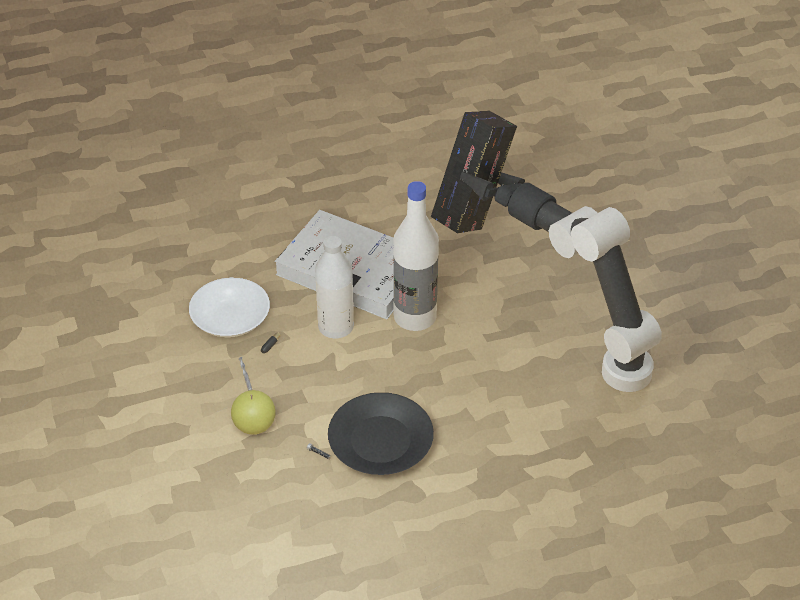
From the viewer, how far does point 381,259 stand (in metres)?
2.686

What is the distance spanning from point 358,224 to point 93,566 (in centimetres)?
82.6

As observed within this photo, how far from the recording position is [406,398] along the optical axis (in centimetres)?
247.5

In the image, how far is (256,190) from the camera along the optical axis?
286.8 centimetres

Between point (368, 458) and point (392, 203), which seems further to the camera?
point (392, 203)

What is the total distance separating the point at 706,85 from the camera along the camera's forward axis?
310.1cm

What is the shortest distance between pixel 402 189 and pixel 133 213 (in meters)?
0.514

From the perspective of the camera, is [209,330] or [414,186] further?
[209,330]

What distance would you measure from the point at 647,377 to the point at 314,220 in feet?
2.256

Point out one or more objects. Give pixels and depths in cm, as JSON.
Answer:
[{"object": "box", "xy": [477, 160], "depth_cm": 259.3}]

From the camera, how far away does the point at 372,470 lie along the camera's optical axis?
237.5 cm

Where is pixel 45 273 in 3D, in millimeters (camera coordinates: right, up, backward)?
(-645, 48, -2708)

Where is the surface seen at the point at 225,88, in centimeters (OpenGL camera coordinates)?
(-36.2, 43.9, -309.0)

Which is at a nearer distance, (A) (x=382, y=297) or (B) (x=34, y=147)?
(A) (x=382, y=297)

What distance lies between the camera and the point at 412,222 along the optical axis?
245.7cm

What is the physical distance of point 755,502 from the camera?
2353 mm

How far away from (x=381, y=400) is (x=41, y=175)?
0.887 metres

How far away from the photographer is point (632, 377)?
2.490 metres
